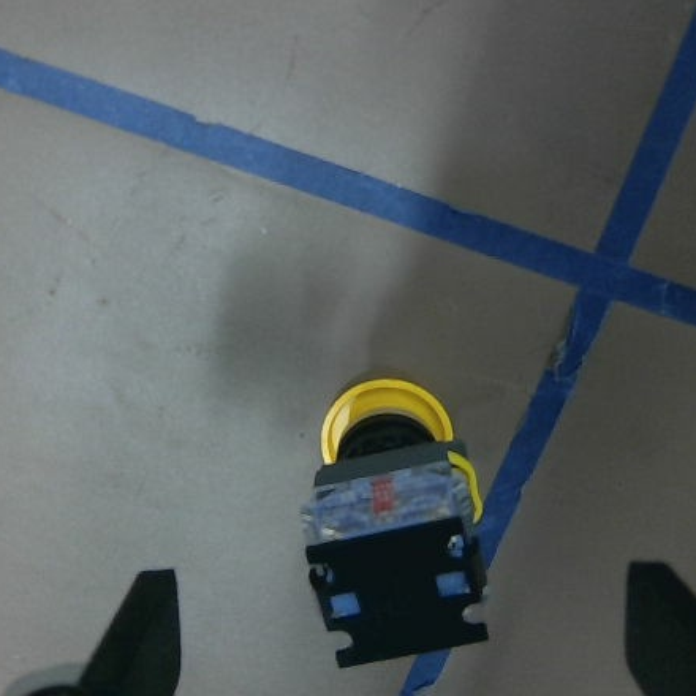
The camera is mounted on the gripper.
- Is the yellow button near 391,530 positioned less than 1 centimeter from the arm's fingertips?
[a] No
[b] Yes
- [a]
